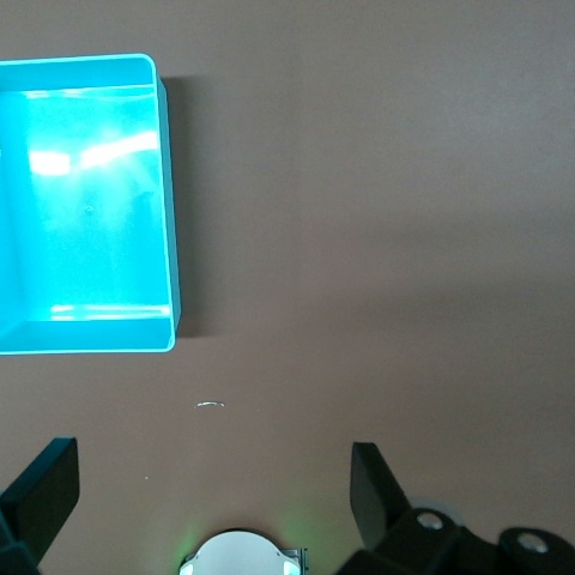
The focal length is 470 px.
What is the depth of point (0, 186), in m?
0.59
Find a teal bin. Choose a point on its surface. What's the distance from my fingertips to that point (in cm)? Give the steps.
Where the fingertips would meet: pixel (215, 468), depth ≈ 16.4 cm
Teal bin: pixel (55, 144), depth ≈ 58.7 cm
Ahead = object depth − fingertip depth = 58.7 − 16.4 = 42.3 cm
Right of the fingertips ≈ -23.0 cm
Down from the fingertips ≈ -25.1 cm
Straight-line distance = √(ahead² + right² + down²) = √(42.3² + (-23.0)² + (-25.1)²) = 54.3 cm
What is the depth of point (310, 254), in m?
0.61
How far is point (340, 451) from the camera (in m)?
0.68
